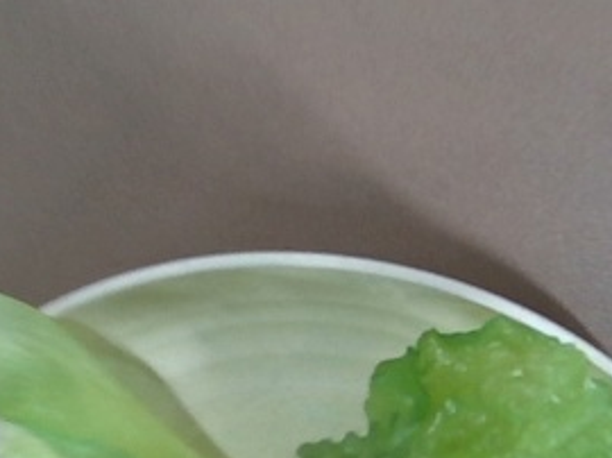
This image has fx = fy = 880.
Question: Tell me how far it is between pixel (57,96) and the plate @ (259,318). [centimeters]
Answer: 7.1

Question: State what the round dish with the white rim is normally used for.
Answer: Holding or serving food

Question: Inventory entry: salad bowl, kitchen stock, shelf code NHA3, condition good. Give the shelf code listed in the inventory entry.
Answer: NHA3

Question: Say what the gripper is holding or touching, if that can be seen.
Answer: No gripper contact is clearly visible

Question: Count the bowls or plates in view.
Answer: One

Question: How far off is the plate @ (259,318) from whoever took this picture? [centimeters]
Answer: 19.6

